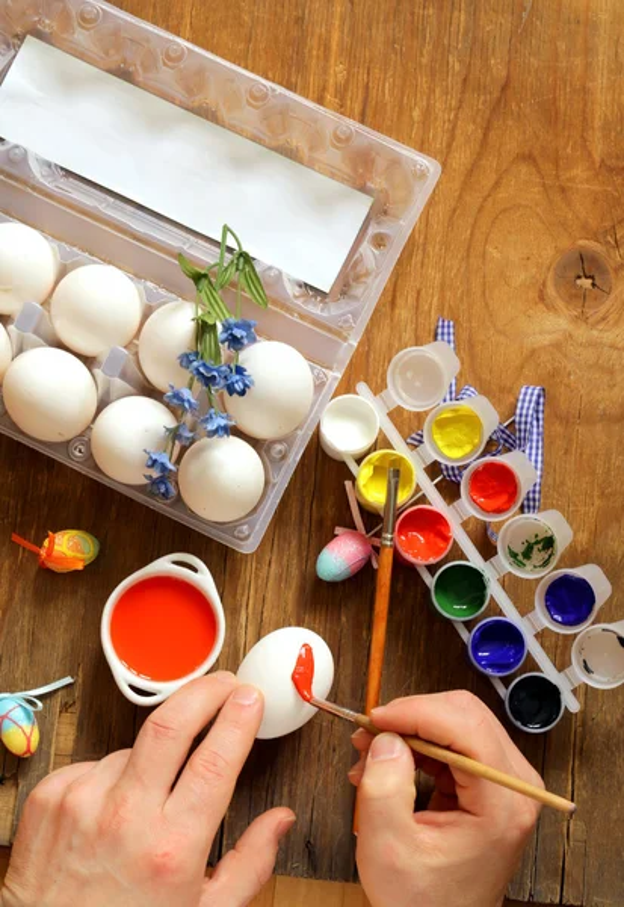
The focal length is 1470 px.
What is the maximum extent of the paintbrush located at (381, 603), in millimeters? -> roughly 183mm
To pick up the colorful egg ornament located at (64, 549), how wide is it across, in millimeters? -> roughly 22mm
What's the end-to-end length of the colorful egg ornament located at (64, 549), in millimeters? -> roughly 45mm
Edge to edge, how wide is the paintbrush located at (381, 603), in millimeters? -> roughly 6mm
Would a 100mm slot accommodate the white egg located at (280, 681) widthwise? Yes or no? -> yes
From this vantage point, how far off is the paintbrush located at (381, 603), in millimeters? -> roughly 735mm
